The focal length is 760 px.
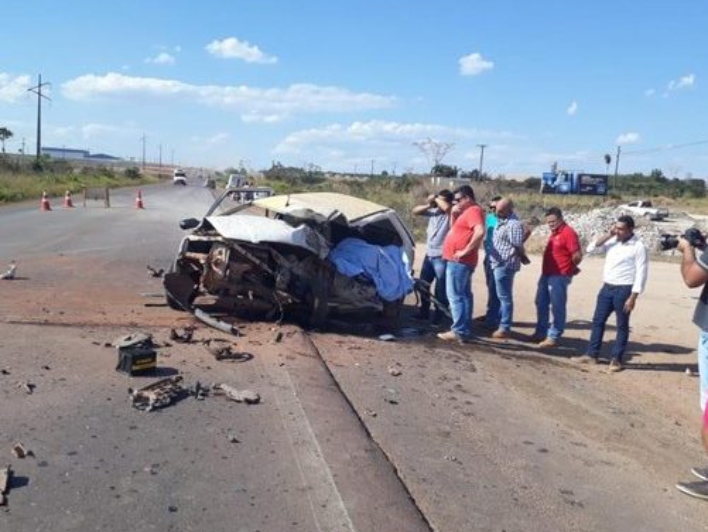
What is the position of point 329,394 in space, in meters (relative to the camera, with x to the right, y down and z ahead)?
(-0.20, 1.04, 6.17)

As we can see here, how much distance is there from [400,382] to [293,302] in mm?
2091

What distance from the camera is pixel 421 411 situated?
6063 millimetres

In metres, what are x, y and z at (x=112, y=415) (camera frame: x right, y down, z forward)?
(-1.63, 1.01, 5.09)

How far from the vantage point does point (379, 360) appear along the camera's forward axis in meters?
7.67

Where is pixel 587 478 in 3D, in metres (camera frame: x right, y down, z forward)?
(1.50, 1.37, 4.92)

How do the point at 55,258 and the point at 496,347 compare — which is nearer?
the point at 496,347

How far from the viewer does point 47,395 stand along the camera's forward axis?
5369 mm

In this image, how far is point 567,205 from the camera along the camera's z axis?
50.0 metres

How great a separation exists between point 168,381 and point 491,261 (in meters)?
5.02

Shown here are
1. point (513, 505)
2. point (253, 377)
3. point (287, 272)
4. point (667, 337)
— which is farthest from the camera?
point (667, 337)

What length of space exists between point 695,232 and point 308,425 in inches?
128

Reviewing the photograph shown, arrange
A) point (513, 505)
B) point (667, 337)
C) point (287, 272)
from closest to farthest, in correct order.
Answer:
point (513, 505) → point (287, 272) → point (667, 337)

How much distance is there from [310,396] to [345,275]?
3.14m

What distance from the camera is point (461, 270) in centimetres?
882

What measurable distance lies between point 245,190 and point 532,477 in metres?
6.56

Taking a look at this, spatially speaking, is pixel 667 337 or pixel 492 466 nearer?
pixel 492 466

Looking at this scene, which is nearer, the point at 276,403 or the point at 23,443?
the point at 23,443

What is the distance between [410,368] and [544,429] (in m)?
1.78

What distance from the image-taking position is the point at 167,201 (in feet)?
125

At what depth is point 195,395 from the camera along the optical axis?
5693mm

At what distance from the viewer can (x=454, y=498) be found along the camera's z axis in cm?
432

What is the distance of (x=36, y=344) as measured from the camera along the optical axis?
6747mm
